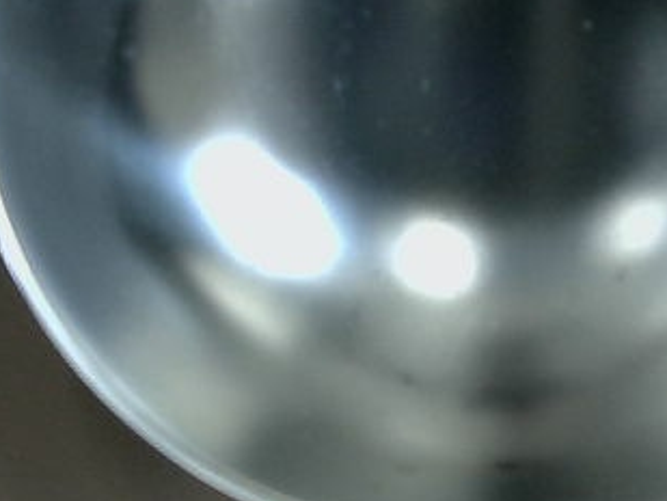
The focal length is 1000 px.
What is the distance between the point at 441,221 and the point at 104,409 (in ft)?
0.187

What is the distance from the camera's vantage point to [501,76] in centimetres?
13.2

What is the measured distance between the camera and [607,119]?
0.427 feet

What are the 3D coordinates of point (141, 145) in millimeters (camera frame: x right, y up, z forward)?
(-24, 13, 126)

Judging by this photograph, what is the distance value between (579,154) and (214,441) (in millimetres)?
61

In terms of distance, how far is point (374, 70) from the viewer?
133mm

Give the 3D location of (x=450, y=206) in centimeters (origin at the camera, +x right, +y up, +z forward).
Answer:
(1.5, 0.6, 13.3)

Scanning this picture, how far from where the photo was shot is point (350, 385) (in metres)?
0.122

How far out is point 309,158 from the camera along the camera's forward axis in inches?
5.23

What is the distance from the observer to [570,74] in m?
0.130

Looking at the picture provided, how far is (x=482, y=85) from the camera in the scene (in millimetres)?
132

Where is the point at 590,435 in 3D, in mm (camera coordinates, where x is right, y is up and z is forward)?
(30, -21, 113)

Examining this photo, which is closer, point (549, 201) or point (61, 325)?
point (61, 325)

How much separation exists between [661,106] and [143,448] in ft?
0.285

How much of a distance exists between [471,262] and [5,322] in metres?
0.068

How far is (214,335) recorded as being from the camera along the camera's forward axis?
0.121 meters

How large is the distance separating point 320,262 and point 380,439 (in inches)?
1.05

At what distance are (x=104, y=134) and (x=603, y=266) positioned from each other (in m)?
0.064

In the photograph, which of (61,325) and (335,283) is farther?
(335,283)

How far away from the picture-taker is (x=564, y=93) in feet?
0.430

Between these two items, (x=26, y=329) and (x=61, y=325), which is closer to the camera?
(x=61, y=325)
